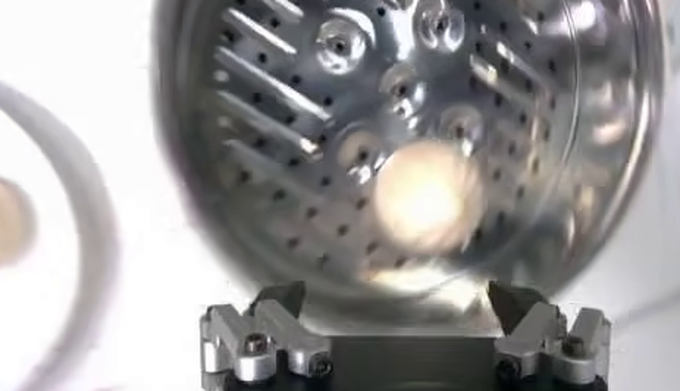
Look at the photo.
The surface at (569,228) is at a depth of 30.7 centimeters.
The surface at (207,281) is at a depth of 46.6 centimeters.
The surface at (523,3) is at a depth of 33.5 centimeters.
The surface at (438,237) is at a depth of 30.8 centimeters.
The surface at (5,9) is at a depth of 40.1 centimeters.
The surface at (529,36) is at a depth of 33.9 centimeters.
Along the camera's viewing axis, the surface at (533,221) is 33.7 centimeters out.
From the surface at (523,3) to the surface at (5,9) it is 40.9 centimeters.
